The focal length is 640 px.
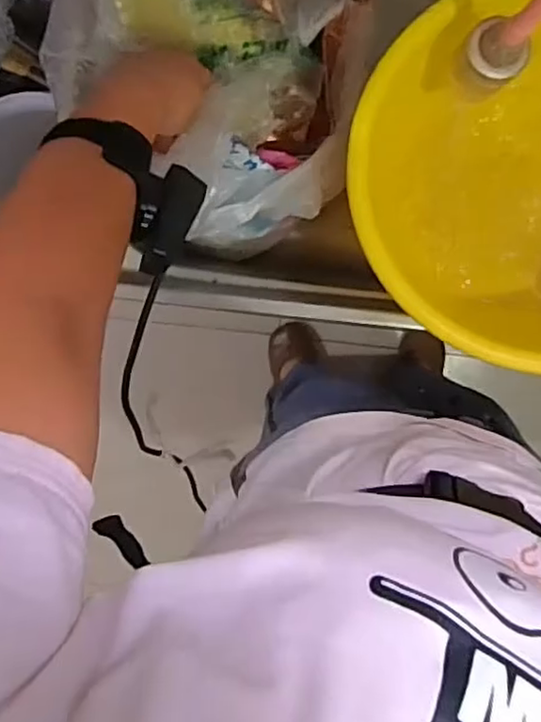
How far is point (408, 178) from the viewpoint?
1.713 ft

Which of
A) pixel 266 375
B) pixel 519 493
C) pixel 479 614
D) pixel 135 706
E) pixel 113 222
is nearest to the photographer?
pixel 135 706

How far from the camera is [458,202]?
0.532 meters

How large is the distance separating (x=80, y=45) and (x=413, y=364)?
94.2 centimetres

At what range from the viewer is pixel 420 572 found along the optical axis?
0.260 meters

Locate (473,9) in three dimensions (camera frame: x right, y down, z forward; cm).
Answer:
(14.1, -24.6, 43.3)

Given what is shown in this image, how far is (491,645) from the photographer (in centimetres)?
24.7

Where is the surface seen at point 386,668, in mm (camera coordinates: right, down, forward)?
(38, 100, 227)

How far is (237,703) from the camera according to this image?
206 millimetres

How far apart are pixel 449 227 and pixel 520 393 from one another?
3.143 feet

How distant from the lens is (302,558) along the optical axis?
248mm

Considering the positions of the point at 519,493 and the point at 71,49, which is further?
the point at 71,49

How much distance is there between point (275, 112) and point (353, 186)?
0.131 m

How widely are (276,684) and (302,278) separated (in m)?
0.509

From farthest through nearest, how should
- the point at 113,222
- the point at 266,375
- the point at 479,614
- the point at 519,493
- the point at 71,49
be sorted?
the point at 266,375
the point at 71,49
the point at 519,493
the point at 113,222
the point at 479,614

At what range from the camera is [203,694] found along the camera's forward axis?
20.6 cm

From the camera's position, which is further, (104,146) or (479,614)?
(104,146)

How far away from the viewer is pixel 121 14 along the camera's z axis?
46.2cm

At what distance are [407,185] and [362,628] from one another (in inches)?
15.07

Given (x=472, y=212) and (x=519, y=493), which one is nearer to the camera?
(x=519, y=493)

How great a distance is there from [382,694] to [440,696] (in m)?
0.021

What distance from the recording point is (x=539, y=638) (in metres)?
0.255

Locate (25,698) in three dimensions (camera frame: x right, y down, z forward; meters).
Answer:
(-0.071, 0.096, 0.192)
